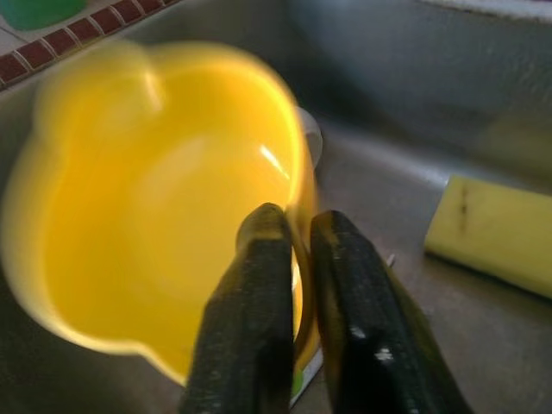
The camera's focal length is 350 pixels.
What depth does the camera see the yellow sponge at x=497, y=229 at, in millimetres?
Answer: 242 millimetres.
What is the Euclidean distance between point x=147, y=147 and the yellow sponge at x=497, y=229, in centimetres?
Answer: 23.3 centimetres.
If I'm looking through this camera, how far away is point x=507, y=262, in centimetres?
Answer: 23.0 centimetres.
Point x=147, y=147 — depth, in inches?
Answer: 6.3 inches.
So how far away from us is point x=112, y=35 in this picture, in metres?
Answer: 0.264 metres.
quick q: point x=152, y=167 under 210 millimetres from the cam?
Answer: Yes.
